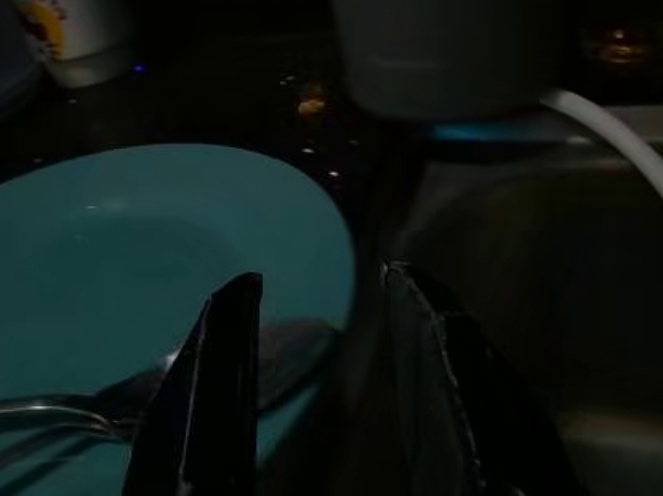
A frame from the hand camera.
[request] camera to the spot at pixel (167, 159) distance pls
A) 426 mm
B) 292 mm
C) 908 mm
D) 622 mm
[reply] B)
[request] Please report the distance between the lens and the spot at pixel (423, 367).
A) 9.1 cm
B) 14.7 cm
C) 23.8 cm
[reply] A)
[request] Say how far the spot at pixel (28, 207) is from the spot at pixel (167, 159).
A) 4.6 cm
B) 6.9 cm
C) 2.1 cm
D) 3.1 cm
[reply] B)
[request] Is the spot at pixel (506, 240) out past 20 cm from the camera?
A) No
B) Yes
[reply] B)
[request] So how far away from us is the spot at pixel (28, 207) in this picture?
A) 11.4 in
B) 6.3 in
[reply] A)
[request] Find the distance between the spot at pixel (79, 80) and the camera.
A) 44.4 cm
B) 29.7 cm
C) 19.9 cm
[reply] A)
